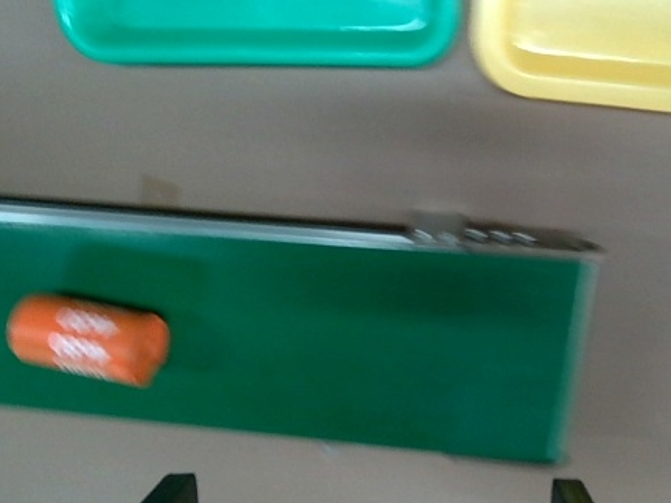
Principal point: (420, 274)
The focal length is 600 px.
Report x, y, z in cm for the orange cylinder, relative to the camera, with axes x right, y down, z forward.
(-22.6, 3.9, 38.4)
